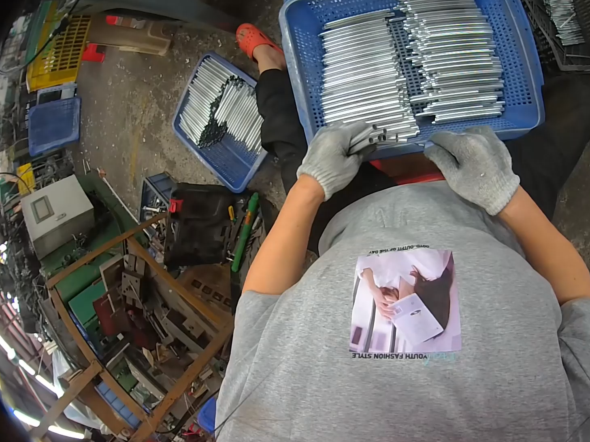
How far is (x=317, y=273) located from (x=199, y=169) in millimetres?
966

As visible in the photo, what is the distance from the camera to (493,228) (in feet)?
0.807

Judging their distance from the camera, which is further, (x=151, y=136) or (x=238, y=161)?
(x=151, y=136)

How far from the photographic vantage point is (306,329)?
0.214 m

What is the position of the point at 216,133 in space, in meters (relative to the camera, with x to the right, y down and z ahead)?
(-0.318, -0.333, 0.905)

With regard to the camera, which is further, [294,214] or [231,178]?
[231,178]

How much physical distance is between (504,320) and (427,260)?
0.298ft

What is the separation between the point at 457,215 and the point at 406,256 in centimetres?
11.7

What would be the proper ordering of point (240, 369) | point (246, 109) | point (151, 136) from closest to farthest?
point (240, 369), point (246, 109), point (151, 136)

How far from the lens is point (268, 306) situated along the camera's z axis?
307mm

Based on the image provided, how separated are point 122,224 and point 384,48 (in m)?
1.751

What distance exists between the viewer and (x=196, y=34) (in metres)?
0.808

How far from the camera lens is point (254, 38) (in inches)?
25.27

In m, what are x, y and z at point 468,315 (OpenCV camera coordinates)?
(0.129, 0.076, 0.147)

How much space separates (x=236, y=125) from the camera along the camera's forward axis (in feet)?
2.560

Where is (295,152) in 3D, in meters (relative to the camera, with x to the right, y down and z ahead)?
(-0.001, -0.123, 0.439)

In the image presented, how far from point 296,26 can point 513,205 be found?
47.6cm

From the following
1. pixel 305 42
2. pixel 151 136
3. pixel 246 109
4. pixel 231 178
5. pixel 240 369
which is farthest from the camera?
pixel 151 136

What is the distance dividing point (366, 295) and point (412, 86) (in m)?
0.437

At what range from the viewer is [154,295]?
2.528 ft

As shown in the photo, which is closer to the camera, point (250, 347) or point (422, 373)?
point (422, 373)

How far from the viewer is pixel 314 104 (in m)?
0.419

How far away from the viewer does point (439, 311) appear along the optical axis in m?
0.168
